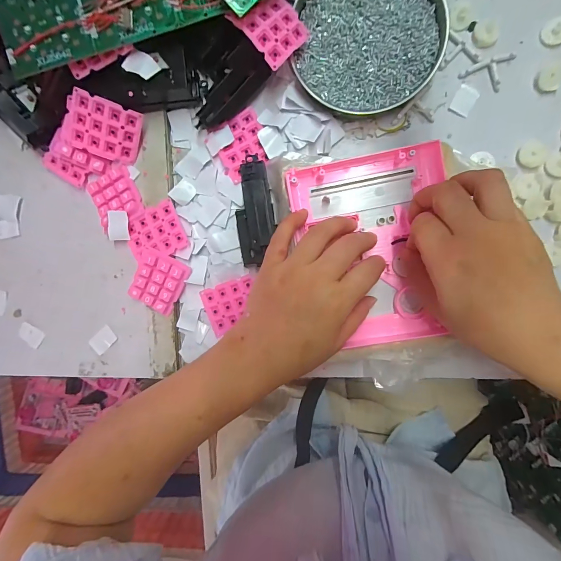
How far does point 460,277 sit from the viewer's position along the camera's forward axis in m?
0.200

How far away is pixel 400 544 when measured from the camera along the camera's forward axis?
20.2 cm

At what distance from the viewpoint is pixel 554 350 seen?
190 millimetres

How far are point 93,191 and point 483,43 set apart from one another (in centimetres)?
40.1

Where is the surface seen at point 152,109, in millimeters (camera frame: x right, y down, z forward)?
(-128, -171, 304)

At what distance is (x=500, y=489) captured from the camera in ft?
1.144

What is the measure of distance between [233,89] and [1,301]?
344 mm

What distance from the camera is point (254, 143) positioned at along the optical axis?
0.300 metres

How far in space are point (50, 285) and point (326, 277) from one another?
310mm

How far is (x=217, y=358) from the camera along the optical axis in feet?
0.796

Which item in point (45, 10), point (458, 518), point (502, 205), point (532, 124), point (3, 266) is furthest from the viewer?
point (3, 266)

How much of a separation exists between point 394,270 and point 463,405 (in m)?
0.232

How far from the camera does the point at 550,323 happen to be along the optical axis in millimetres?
190

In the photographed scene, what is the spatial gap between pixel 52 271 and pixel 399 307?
366 mm

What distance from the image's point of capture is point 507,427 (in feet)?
1.721

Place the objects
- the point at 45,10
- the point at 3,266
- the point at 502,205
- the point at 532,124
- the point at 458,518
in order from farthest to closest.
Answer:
1. the point at 3,266
2. the point at 532,124
3. the point at 45,10
4. the point at 458,518
5. the point at 502,205

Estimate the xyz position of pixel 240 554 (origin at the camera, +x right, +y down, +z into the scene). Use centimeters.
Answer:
(-2.9, 19.5, 22.1)

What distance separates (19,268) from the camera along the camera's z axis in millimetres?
339

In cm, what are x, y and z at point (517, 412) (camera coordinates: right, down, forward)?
(40.0, 22.3, 52.1)

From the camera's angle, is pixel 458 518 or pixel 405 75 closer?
pixel 458 518

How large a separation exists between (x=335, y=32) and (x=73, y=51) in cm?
22.8

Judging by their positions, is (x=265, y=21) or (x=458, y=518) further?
(x=265, y=21)
